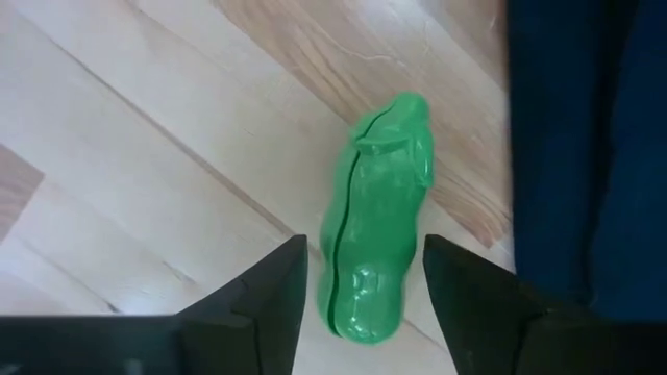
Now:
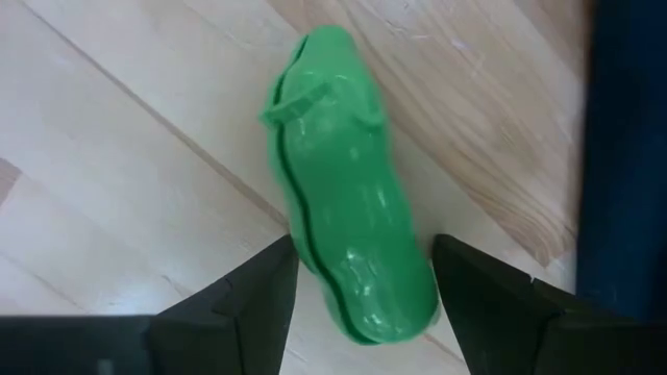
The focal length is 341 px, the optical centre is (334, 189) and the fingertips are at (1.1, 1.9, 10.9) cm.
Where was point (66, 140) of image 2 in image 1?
[82, 147]
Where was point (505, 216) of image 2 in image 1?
[451, 204]
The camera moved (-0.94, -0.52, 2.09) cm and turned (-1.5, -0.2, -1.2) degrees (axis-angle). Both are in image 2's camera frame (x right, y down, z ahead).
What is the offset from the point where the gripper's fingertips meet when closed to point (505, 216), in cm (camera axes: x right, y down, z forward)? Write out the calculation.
Match in image 1: (451, 204)
Lens distortion: small
Corrected for the turn = (451, 204) rotated by (1.5, 0.2, 1.2) degrees = (452, 198)
Parallax in x = 452 - 505 = -53 px
Pixels from centre = 452 - 334 = 118 px
Depth = (focal length * move right - pixels from centre * move ahead) / parallax = (341 * (-0.94) - 118 * 2.09) / (-53) = (-320.54 - 246.62) / (-53) = -567.16 / (-53) = 10.7 cm
Right of the camera = (x - centre x) * depth / focal length = (505 - 334) * 10.7 / 341 = 5.4 cm
Down from the camera = (y - centre y) * depth / focal length = (216 - 189) * 10.7 / 341 = 0.8 cm
From the fingertips = (right, down, depth) - fingertips = (5.4, 0.8, 10.7) - (1.1, 1.9, 10.9) = (4.3, -1.1, -0.2) cm
Between the fingers? maybe
